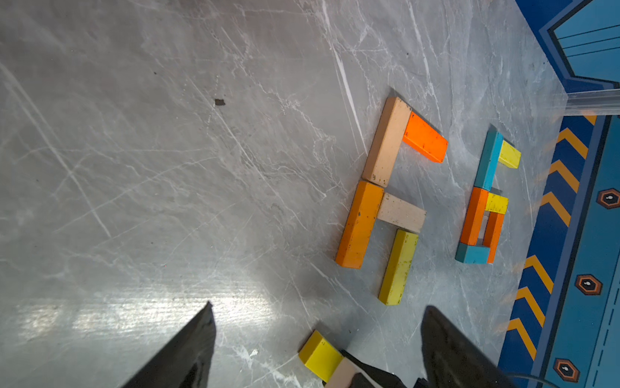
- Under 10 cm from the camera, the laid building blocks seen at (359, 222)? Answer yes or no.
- no
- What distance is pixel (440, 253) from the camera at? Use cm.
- Estimated at 39.3 cm.
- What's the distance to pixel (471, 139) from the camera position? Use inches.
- Close to 15.0 in.
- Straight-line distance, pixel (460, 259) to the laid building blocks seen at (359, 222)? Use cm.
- ~26.0 cm
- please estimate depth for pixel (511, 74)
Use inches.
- It's about 16.3 in away.
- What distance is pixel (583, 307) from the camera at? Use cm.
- Its depth is about 59.6 cm.
